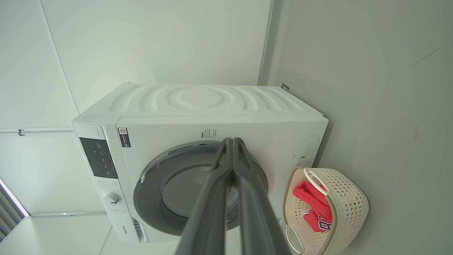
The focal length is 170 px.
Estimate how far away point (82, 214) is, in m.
1.344
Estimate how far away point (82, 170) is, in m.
1.177
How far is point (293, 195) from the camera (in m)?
0.620
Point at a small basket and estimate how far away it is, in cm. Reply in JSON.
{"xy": [347, 199], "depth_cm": 43.6}
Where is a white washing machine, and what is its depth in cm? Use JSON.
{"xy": [151, 131], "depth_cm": 52.1}
